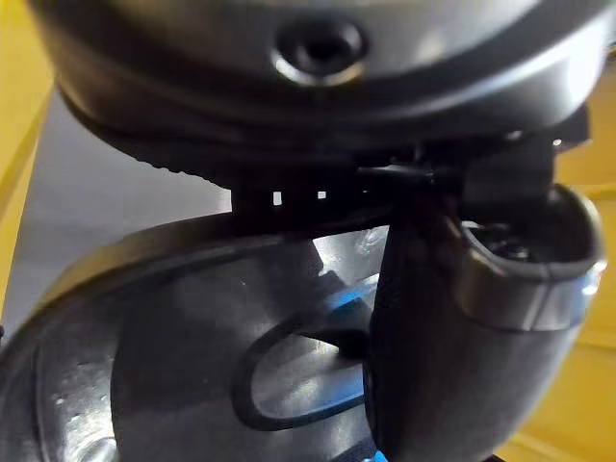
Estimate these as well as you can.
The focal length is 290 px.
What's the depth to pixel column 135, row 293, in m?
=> It's about 0.076 metres away.
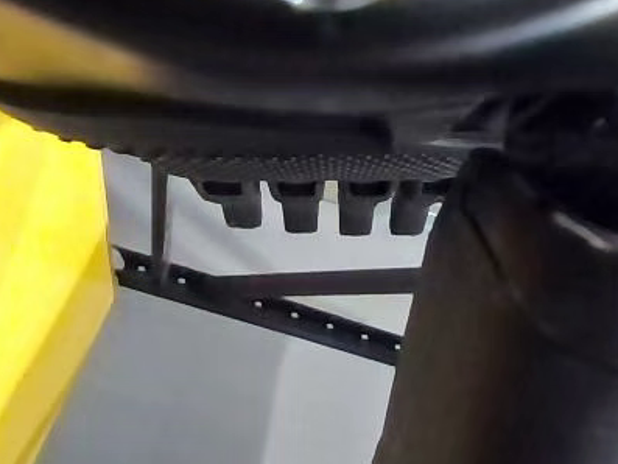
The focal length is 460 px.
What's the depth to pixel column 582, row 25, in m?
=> It's about 0.043 metres away.
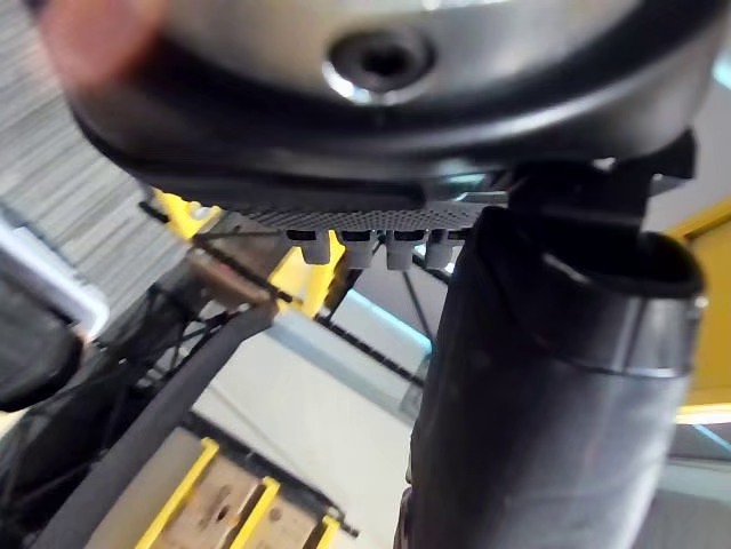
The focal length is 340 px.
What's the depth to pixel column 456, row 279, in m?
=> It's about 0.061 metres away.
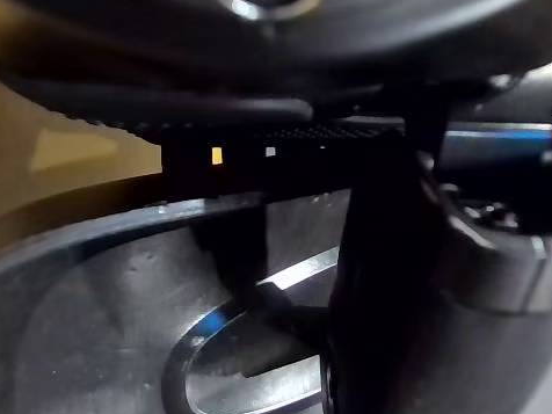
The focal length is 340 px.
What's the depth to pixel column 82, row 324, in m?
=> It's about 0.087 metres away.
